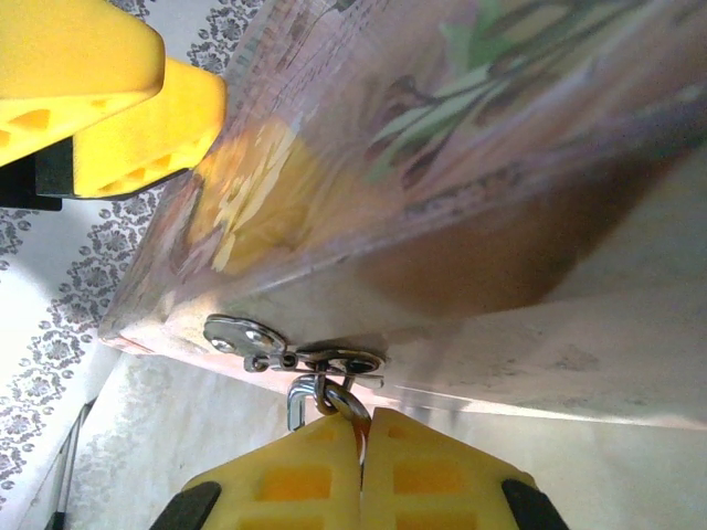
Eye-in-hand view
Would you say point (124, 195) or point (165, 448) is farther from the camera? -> Farther: point (165, 448)
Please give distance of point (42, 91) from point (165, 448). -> Around 27.9 centimetres, point to point.
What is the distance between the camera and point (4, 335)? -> About 59.1 centimetres from the camera.
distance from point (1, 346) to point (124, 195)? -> The distance is about 59.9 centimetres.
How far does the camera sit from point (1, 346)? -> Looks like 59.2 centimetres.
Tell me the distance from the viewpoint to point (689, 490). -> I'd say 7.9 centimetres.
